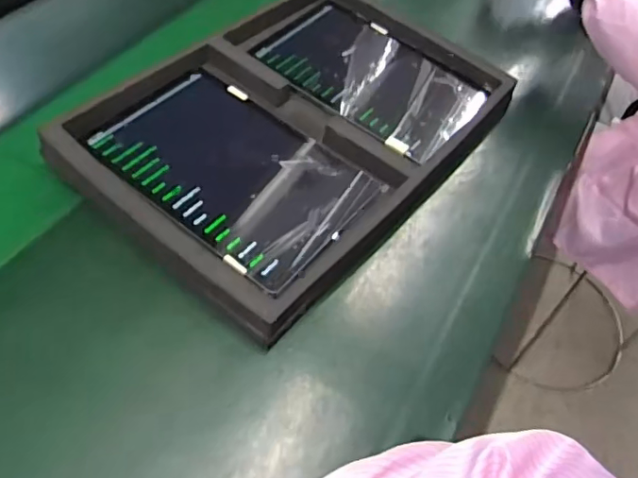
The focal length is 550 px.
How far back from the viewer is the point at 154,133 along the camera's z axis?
1.816 feet

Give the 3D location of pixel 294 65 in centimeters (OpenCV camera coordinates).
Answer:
(-2.8, -20.1, 64.1)

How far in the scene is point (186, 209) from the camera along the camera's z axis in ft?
1.673

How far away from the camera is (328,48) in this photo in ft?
2.182

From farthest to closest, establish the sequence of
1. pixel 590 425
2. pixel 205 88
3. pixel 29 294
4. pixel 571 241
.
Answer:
pixel 590 425, pixel 571 241, pixel 205 88, pixel 29 294

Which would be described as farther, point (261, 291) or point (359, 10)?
point (359, 10)

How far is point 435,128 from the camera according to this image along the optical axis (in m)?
0.597

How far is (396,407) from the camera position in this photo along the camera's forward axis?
0.446 m

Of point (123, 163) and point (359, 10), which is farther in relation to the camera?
point (359, 10)

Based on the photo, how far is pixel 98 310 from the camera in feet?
1.555

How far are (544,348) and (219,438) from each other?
1125 millimetres

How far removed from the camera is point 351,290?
508mm

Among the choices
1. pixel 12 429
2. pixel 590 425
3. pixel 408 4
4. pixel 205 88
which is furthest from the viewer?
pixel 590 425

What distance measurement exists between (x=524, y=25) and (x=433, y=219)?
43.4 centimetres

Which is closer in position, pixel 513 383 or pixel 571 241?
pixel 571 241

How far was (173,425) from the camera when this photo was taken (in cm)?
42.5

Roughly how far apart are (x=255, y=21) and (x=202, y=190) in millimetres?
260

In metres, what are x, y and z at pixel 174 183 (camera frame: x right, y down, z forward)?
(-0.135, -0.052, 0.523)

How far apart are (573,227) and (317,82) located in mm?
520

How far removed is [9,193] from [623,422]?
1211 mm

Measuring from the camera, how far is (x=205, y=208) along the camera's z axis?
51.3 cm

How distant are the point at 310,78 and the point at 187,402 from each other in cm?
38.0

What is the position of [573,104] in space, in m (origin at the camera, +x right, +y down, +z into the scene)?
(0.320, -0.169, 0.685)
